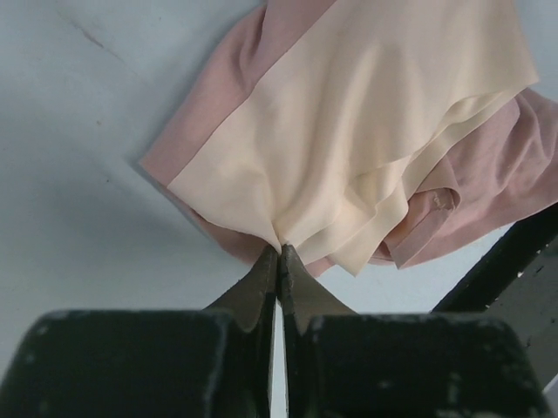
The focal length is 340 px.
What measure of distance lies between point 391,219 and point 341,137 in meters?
0.05

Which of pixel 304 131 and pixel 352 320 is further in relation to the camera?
pixel 304 131

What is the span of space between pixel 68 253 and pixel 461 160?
17.1 cm

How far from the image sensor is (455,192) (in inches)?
5.73

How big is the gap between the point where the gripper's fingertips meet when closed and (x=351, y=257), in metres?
0.04

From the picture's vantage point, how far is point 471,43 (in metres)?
0.12

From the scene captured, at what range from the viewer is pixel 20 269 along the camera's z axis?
13.0 centimetres

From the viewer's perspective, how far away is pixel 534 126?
162 millimetres

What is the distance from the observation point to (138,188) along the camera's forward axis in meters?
0.14

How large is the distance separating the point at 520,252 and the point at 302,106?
203mm

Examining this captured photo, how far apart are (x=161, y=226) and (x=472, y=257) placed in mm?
188

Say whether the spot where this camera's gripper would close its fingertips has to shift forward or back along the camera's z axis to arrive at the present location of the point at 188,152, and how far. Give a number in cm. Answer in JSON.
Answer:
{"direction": "back", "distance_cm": 1.9}

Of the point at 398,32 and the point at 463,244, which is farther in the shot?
the point at 463,244

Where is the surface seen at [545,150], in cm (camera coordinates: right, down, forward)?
(13.3, -3.1, 17.0)

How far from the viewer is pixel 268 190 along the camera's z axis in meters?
0.14

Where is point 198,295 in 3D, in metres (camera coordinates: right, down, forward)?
(-0.039, 0.039, 0.157)

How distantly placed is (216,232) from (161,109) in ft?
0.18

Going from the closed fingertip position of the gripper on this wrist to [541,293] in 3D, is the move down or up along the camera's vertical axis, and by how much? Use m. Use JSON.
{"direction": "down", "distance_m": 0.041}

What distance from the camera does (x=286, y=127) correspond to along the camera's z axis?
13.2cm

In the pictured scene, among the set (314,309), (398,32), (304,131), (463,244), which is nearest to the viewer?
(314,309)

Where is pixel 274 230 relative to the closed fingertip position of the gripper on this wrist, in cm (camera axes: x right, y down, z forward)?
(-0.1, -1.0, -0.7)

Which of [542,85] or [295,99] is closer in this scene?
[295,99]

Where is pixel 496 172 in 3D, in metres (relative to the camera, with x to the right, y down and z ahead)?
(0.103, -0.019, 0.162)

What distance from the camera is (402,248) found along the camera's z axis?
0.16 m

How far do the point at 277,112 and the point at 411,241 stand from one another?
3.25 inches

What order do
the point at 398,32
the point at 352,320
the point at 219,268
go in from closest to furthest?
the point at 352,320, the point at 398,32, the point at 219,268

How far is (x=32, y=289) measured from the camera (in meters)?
0.13
